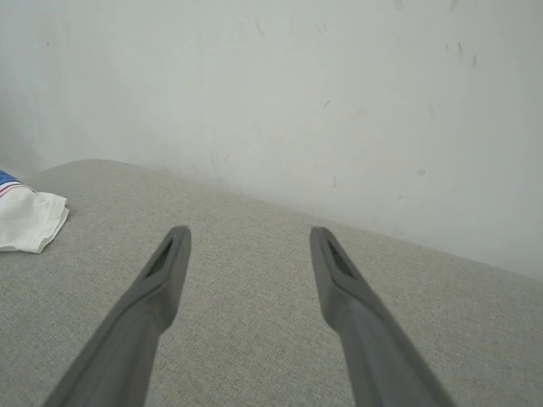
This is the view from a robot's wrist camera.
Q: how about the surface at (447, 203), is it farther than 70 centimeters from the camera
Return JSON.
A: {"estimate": false}
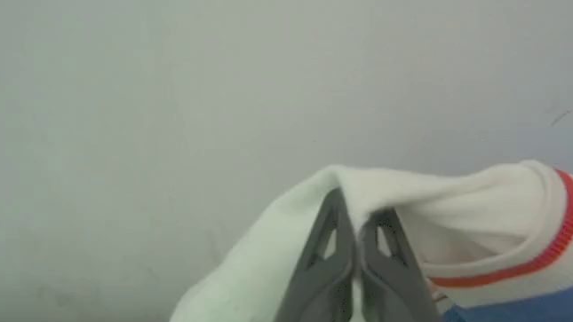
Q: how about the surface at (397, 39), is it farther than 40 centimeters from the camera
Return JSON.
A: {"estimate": false}
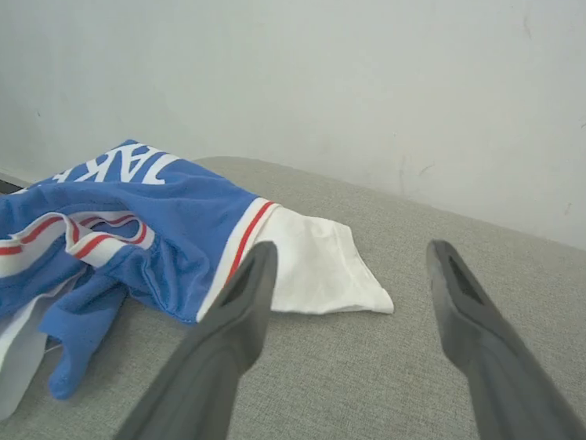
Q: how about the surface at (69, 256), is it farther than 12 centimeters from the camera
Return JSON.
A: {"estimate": true}
